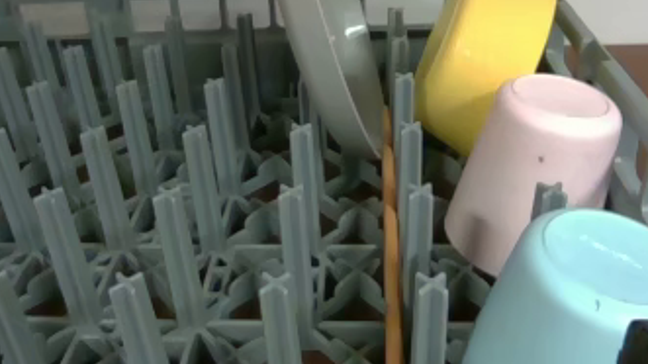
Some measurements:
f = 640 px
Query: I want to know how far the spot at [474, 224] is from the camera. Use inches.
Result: Approximately 12 inches
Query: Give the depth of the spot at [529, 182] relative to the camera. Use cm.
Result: Approximately 29 centimeters
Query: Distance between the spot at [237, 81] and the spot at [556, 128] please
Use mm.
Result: Approximately 236 millimeters
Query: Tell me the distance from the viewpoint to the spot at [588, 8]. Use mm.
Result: Approximately 576 millimeters
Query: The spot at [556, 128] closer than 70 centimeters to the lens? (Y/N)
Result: Y
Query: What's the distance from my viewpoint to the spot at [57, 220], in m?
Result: Approximately 0.28 meters
